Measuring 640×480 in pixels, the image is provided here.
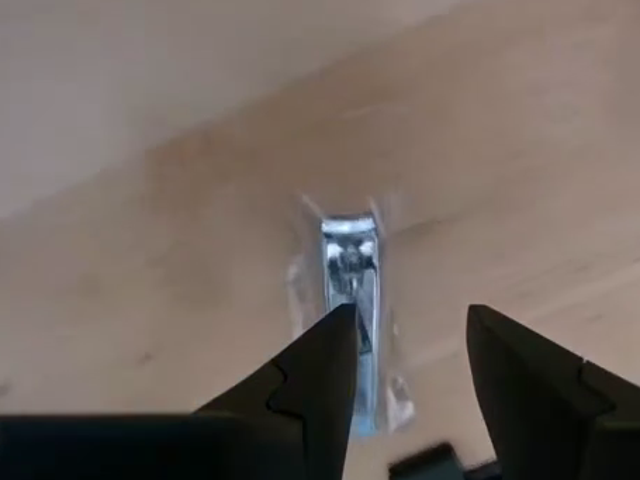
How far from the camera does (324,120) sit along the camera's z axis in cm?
11.3

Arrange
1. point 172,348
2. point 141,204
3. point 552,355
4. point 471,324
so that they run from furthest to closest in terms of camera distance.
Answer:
point 172,348 → point 141,204 → point 471,324 → point 552,355

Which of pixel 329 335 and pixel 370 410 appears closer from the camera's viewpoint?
pixel 329 335

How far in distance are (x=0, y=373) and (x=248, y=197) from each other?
0.095 meters

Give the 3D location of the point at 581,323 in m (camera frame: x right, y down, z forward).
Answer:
(0.087, 0.028, 0.142)

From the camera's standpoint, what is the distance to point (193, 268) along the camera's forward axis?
0.431 ft

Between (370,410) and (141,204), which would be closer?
(141,204)

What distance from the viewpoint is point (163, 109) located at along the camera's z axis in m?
0.112

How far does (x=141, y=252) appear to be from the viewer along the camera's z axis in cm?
12.9

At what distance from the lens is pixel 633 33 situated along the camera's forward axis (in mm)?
103

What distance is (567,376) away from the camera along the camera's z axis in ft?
0.211

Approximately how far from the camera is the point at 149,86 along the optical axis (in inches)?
4.33

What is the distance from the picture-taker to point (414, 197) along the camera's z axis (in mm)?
122

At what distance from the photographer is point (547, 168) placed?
118 millimetres

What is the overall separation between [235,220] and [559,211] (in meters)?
0.091

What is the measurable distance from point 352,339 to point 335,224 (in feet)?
0.133

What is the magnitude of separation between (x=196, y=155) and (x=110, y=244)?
35 mm

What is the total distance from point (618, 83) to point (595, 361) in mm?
95

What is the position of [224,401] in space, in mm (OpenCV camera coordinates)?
(-13, 23, 65)

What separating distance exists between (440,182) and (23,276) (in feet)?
0.379

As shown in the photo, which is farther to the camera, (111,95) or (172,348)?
(172,348)

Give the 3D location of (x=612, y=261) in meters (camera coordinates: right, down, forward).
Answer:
(0.091, 0.007, 0.132)

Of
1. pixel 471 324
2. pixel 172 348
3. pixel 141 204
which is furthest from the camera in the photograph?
pixel 172 348
